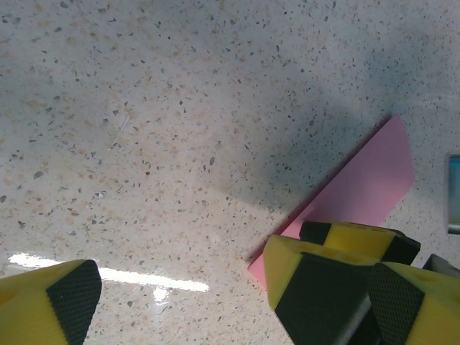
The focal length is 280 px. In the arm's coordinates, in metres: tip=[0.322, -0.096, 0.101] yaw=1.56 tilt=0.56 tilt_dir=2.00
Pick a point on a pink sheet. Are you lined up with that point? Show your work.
Pink sheet: pixel (366, 190)
Spot straight below the gripper: (160, 197)
Gap right in the picture ≈ 0.191 m
Gap up in the picture ≈ -0.023 m, ignoring height (the point only appears above the landing spot because of the viewpoint)
Picture right, in the arm's axes = (cos(yaw), sin(yaw)) = (cos(1.56), sin(1.56)) = (0.011, 1.000)
Picture up, in the arm's axes = (-sin(yaw), cos(yaw)) = (-1.000, 0.011)
Move = gap right × picture right + gap up × picture up = 0.191 × (0.011, 1.000) + (-0.023) × (-1.000, 0.011) = (0.025, 0.191) m
New position = tip + move = (0.322, -0.096) + (0.025, 0.191) = (0.347, 0.095) m
Distance to move = √(0.025² + 0.191²) = 0.193 m
Lined up (within 0.02 m)? 0.193 ≥ 0.02, so no
